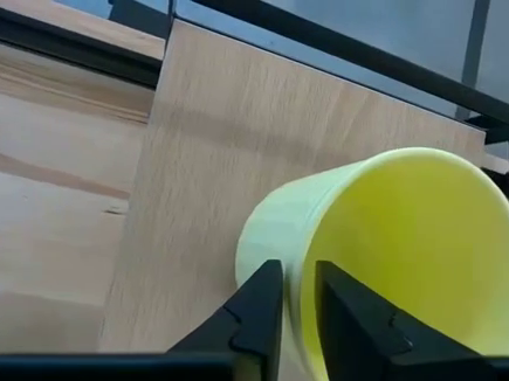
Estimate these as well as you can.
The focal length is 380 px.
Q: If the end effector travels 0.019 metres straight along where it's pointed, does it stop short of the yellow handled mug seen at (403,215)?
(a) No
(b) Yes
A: b
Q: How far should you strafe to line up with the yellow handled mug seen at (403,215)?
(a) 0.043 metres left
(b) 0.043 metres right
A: b
